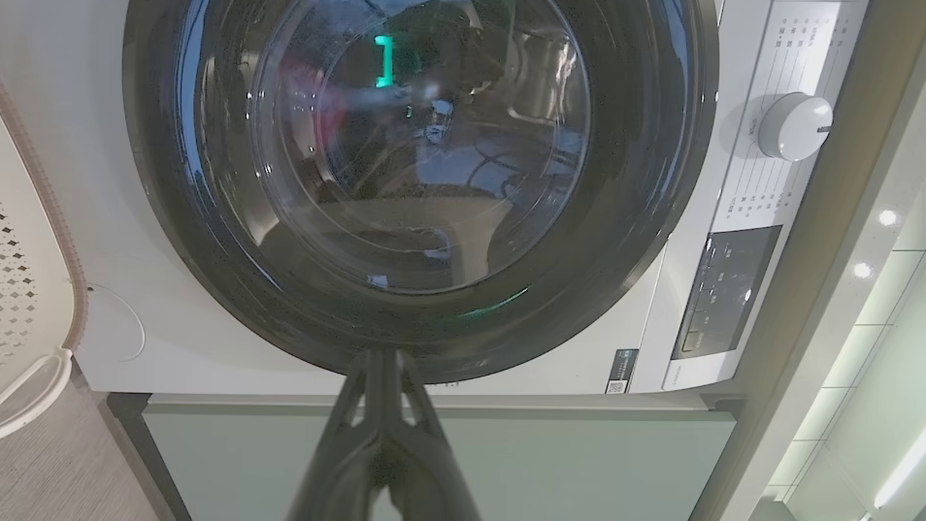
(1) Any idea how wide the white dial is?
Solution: It's about 5.7cm across.
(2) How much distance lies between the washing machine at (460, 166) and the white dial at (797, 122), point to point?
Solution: Roughly 28.6cm in a straight line.
